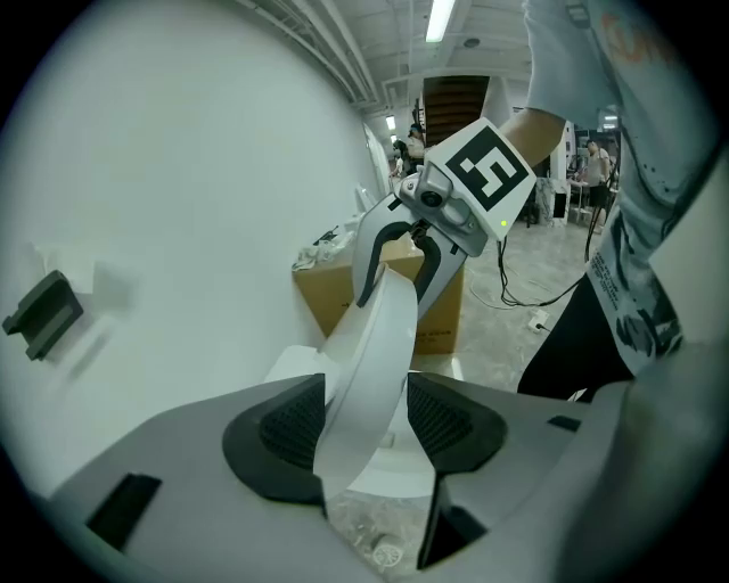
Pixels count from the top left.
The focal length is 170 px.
1. camera to pixel (350,139) distance pls
Tell me briefly.
Looking through the camera, pixel (350,139) is about 197.1 cm away.
2. camera to pixel (260,257) distance pls
Tell me briefly.
Looking through the camera, pixel (260,257) is about 65.5 cm away.
3. camera to pixel (337,446) distance pls
Tell me briefly.
Looking through the camera, pixel (337,446) is about 8.3 cm away.
4. camera to pixel (465,150) distance pls
Tell me briefly.
Looking through the camera, pixel (465,150) is about 9.9 cm away.
5. camera to pixel (229,309) distance pls
Tell me briefly.
Looking through the camera, pixel (229,309) is about 50.7 cm away.
